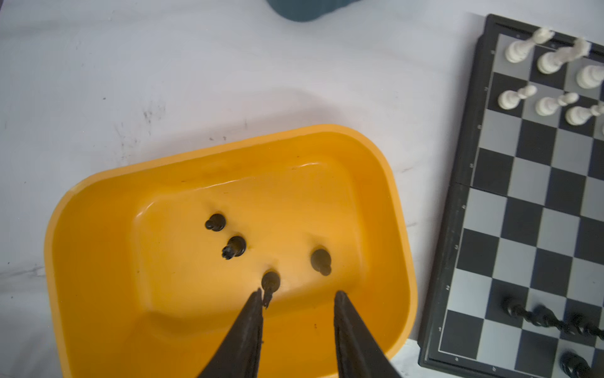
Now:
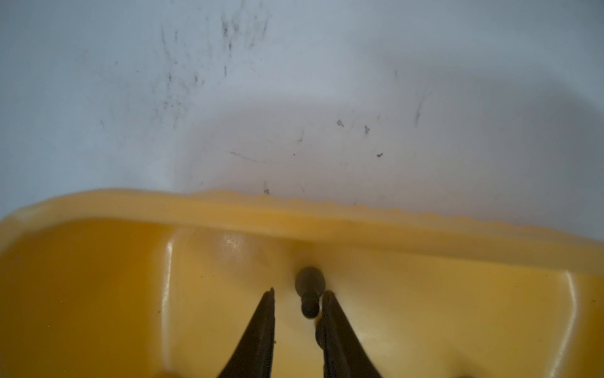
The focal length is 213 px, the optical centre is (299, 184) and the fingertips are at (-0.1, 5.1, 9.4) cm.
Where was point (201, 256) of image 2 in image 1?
[155, 226]
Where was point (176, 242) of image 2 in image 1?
[139, 219]
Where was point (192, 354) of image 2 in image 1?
[164, 294]
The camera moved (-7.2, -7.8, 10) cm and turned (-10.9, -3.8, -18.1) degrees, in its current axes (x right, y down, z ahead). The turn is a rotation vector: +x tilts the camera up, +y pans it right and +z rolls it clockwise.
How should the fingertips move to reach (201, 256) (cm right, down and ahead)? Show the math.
Same point in image 1: (155, 226)
Lens distortion: small
Corrected for the turn = (155, 226) rotated by (10.9, 3.8, 18.1) degrees = (175, 142)
Parallax in y = 142 - 256 = -114 px
Pixels from centre = 142 - 184 = -42 px
Depth = (focal length * move down - pixels from centre * move ahead) / parallax = (213 * (-7.8) - (-42) * 10) / (-114) = (-1661.4 - (-420)) / (-114) = -1241.4 / (-114) = 10.9 cm
Right of the camera: about -5.0 cm
Down from the camera: about 3.5 cm
Offset = (right, down, depth) - fingertips = (-5.0, 3.5, 10.9) - (-0.1, 5.1, 9.4) = (-4.9, -1.6, 1.5) cm
Would the fingertips close on that exact spot? no
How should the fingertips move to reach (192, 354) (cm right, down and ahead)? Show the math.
Same point in image 1: (164, 294)
Lens distortion: small
Corrected for the turn = (164, 294) rotated by (10.9, 3.8, 18.1) degrees = (171, 205)
Parallax in y = 205 - 354 = -149 px
Pixels from centre = 205 - 184 = 21 px
Depth = (focal length * move down - pixels from centre * move ahead) / parallax = (213 * (-7.8) - 21 * 10) / (-149) = (-1661.4 - 210) / (-149) = -1871.4 / (-149) = 12.6 cm
Right of the camera: about -6.4 cm
Down from the camera: about 9.5 cm
Offset = (right, down, depth) - fingertips = (-6.4, 9.5, 12.6) - (-0.1, 5.1, 9.4) = (-6.3, 4.4, 3.2) cm
Would the fingertips close on that exact spot? no
